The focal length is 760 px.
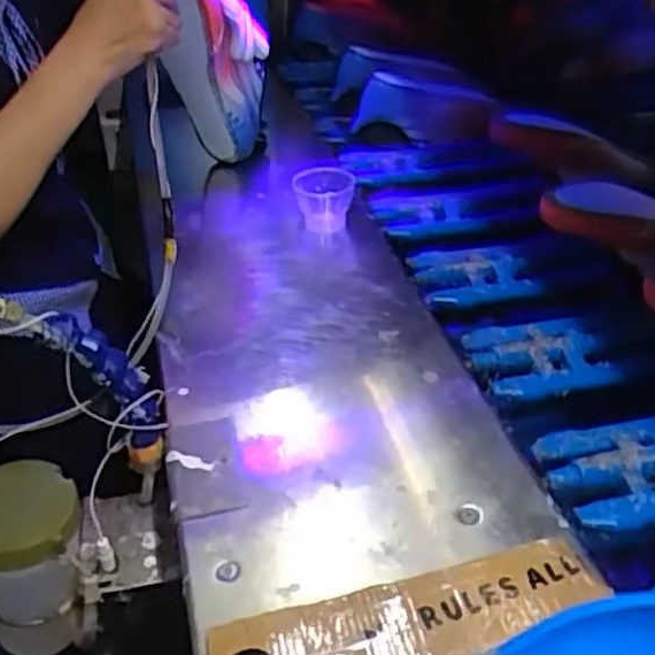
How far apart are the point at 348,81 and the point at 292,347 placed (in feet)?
2.070

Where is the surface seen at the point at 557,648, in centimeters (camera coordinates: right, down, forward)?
(6.9, 9.7, 23.2)

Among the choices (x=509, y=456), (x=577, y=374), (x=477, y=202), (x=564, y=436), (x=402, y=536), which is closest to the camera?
(x=402, y=536)

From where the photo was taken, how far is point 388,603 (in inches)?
17.36

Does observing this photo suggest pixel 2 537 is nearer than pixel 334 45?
Yes

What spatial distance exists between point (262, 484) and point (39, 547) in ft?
0.480

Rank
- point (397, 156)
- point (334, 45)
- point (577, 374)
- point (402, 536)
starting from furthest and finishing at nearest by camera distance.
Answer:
point (334, 45) > point (397, 156) > point (577, 374) > point (402, 536)

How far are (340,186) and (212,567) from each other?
18.34 inches

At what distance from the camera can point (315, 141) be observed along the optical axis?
1.104 metres

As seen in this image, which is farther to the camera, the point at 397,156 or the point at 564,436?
the point at 397,156

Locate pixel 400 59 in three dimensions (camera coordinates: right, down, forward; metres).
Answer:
(0.112, -0.413, 1.156)

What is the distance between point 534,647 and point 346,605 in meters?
0.223

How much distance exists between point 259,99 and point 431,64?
390 millimetres

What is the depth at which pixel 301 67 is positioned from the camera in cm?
127.9

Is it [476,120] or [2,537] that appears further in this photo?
[476,120]

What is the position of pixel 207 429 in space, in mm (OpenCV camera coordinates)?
(-87, 74, 558)

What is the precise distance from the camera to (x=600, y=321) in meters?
0.733

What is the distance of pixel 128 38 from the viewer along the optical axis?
629mm

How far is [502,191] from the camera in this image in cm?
94.3

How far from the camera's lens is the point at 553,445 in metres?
0.594

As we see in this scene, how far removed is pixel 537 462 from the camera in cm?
57.8

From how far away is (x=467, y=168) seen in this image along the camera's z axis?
3.313 ft

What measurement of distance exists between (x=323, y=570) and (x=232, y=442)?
0.121m
